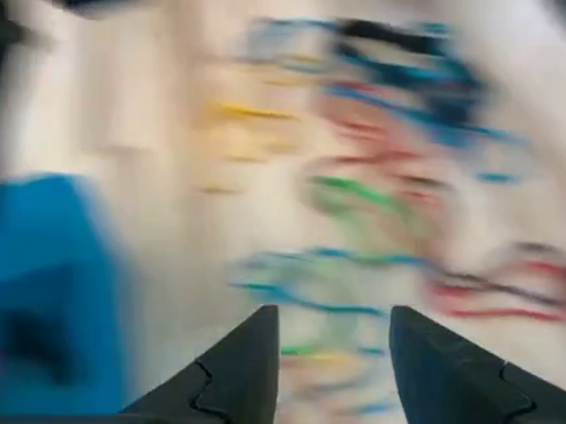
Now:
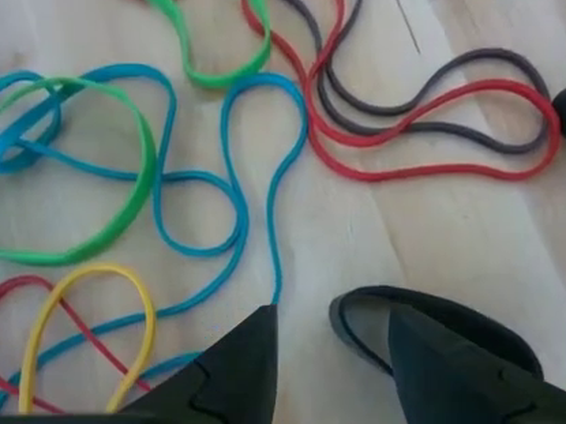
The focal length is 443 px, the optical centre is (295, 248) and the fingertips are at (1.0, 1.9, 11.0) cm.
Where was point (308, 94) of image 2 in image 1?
[431, 269]
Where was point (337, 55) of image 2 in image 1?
[445, 247]
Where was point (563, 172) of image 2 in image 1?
out of view
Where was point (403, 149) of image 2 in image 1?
[482, 299]
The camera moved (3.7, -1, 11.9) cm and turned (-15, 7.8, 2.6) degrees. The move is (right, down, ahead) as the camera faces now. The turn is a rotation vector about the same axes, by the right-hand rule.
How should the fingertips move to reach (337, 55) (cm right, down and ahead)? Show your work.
Match in image 1: (445, 247)
Lens distortion: small
With the camera's turn undone = (445, 247) rotated by (15, -7.8, -2.6) degrees = (381, 125)
Shift in y = 125 - 55 = 70 px
Pixels from centre = 125 - 248 = -123 px
Depth = (focal length · move down - pixels from centre · move ahead) / shift = (443 · (-1) - (-123) · 11.9) / 70 = (-443 - (-1463.7)) / 70 = 1020.7 / 70 = 14.6 cm
Right of the camera = (x - centre x) · depth / focal length = (337 - 295) · 14.6 / 443 = 1.4 cm
Down from the camera = (y - centre y) · depth / focal length = (55 - 248) · 14.6 / 443 = -6.4 cm
From the fingertips = (right, down, depth) - fingertips = (1.4, -6.4, 14.6) - (1.0, 1.9, 11.0) = (0.4, -8.3, 3.6) cm
Is that point where the fingertips would close? no
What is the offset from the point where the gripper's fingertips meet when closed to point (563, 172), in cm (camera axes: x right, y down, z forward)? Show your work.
Match in image 1: out of view, so can't triangulate
Depth by eye ≈ 14.3 cm
Right of the camera ≈ 8.8 cm
Down from the camera ≈ -2.5 cm
From the fingertips = (right, down, depth) - fingertips = (8.8, -2.5, 14.3) - (1.0, 1.9, 11.0) = (7.8, -4.4, 3.3) cm
Is that point where the fingertips would close? no
